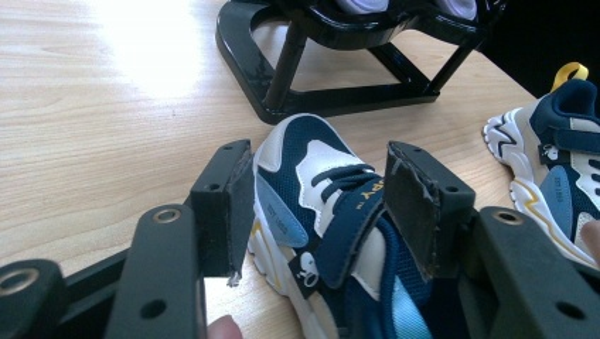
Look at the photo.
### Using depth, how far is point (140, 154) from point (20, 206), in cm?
7.1 cm

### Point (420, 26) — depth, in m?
0.283 m

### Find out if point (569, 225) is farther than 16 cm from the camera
yes

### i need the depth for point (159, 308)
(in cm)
5.1 cm

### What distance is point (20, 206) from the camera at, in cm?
17.1 cm

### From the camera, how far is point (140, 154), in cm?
21.6 cm

